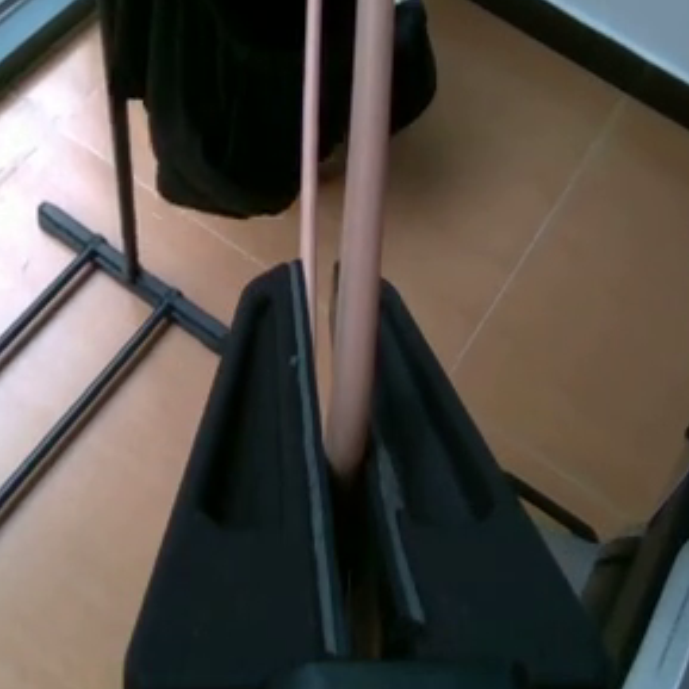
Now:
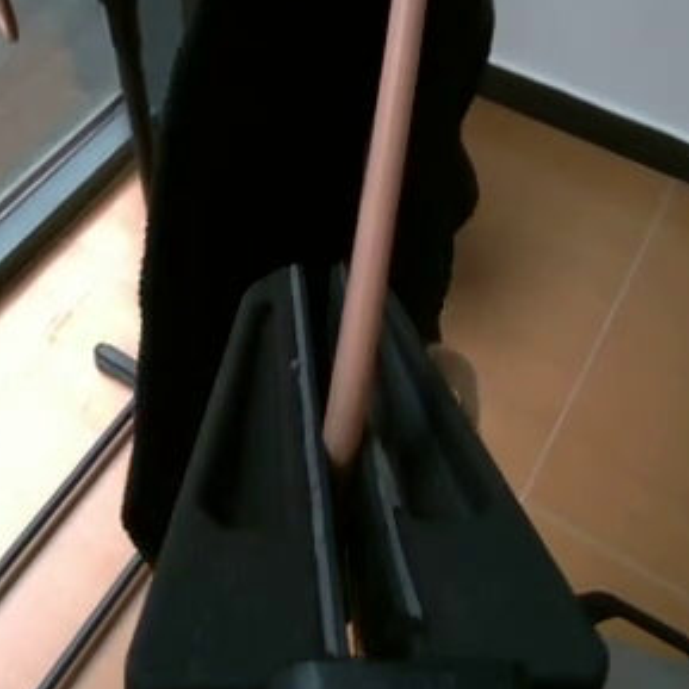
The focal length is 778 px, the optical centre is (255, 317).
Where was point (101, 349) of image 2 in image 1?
[45, 208]
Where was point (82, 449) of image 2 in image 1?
[19, 307]
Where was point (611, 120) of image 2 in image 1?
[574, 26]
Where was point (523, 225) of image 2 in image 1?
[475, 124]
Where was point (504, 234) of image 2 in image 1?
[456, 132]
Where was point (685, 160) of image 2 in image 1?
[639, 76]
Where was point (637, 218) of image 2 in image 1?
[585, 129]
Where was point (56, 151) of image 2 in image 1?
out of view
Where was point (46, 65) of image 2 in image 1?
out of view
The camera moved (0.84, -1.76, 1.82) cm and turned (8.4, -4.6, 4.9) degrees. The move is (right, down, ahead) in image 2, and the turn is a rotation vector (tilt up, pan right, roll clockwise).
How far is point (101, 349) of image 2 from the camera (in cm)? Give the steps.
In image 1: (45, 208)
Lens distortion: small
Corrected for the turn = (45, 208) rotated by (-8.4, 4.6, -4.9) degrees = (109, 339)
Disparity in y = 339 - 349 = -10 px
Pixels from centre = 339 - 317 = 22 px
Depth = (focal length * move down - pixels from centre * move ahead) / disparity = (778 * (-1.76) - 22 * 1.82) / (-10) = (-1369.28 - 40.04) / (-10) = -1409.32 / (-10) = 140.9 cm
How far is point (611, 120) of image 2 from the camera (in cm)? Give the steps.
In image 1: (574, 26)
Lens distortion: small
Corrected for the turn = (574, 26) rotated by (-8.4, 4.6, -4.9) degrees = (612, 114)
Disparity in y = 114 - 120 = -6 px, too small to triangulate
Depth: about 161.5 cm
